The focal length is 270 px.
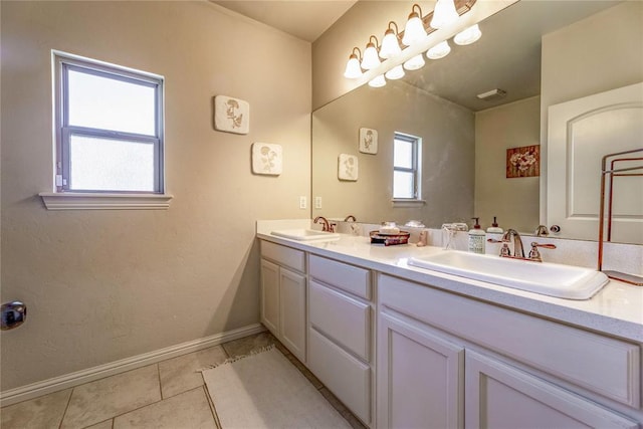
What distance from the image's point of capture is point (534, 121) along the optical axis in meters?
1.14

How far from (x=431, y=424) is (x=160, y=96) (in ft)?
7.96

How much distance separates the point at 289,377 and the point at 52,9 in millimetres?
2605

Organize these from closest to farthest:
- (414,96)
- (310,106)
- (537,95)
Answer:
(537,95), (414,96), (310,106)

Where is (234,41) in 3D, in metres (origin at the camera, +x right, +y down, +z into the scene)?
(-0.71, -1.41, 2.17)

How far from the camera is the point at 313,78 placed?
258 cm

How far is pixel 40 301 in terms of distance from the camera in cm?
155

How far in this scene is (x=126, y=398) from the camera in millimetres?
1535

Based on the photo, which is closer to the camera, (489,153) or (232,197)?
(489,153)

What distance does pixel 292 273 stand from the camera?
5.90 feet

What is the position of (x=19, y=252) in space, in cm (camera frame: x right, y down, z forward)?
(-169, 21, 150)

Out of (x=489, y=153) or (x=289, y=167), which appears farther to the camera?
(x=289, y=167)

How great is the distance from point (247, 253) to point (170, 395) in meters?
1.05

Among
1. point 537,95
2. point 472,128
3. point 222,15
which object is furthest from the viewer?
point 222,15

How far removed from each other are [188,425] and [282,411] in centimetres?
47

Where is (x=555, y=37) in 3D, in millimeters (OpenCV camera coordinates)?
(950, -719, 1084)

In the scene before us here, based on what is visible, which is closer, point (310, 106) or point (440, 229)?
point (440, 229)

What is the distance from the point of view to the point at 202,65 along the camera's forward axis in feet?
6.65

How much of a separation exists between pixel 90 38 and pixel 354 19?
1.80m

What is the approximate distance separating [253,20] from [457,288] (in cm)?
254

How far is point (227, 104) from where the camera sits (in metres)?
2.11

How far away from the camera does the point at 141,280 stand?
1.84 metres

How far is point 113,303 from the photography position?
1757 mm
